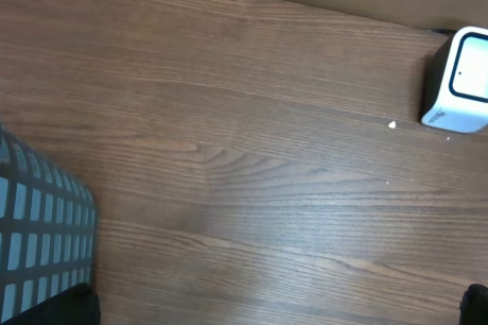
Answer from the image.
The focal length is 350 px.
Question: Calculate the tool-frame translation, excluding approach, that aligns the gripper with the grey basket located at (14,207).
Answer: 18.3 cm to the left, 5.0 cm down

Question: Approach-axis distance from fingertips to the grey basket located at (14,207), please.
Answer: 13.7 cm

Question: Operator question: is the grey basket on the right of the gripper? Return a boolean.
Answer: false

